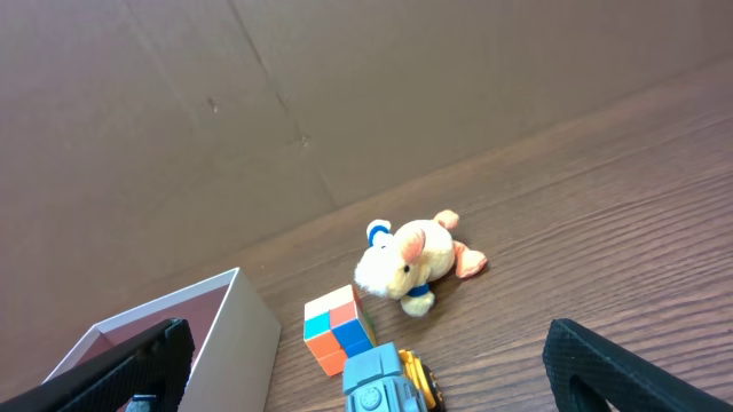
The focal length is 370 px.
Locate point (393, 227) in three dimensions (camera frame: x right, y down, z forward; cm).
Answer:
(4.2, 3.1, 51.8)

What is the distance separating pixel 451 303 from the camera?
0.350m

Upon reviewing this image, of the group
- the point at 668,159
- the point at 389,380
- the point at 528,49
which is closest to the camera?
the point at 389,380

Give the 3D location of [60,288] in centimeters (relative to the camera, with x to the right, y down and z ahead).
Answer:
(-58.9, 16.4, 71.5)

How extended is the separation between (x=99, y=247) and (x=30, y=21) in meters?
0.372

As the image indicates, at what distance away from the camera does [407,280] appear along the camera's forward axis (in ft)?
1.042

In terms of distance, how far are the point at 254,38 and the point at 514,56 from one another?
0.381m

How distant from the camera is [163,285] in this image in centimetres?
68.1

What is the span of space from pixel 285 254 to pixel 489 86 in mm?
408

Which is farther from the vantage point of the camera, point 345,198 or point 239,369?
point 345,198

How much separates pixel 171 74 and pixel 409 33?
0.357 metres

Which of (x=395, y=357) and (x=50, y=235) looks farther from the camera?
(x=50, y=235)

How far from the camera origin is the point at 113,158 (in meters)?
0.603

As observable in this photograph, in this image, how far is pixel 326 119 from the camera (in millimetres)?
584

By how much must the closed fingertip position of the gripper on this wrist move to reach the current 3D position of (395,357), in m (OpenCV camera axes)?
(0.021, 0.063, 0.142)

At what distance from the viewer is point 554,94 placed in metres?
0.571

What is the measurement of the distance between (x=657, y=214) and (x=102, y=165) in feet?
2.475

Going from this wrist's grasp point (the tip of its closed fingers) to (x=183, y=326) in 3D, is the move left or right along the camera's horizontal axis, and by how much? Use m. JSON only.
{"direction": "left", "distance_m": 0.045}

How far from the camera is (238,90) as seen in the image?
0.563 meters

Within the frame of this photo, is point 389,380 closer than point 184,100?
Yes

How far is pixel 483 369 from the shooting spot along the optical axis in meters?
0.278

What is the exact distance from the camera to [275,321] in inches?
16.29

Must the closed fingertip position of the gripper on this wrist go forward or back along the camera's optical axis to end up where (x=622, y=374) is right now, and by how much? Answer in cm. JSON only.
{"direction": "back", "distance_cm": 2.8}

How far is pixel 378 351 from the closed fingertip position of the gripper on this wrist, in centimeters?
16.5

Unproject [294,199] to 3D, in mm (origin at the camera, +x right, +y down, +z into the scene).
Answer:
(-118, -8, 641)

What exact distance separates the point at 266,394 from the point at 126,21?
1.733ft

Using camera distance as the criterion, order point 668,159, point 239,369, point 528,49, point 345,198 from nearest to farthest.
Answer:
point 239,369
point 668,159
point 528,49
point 345,198
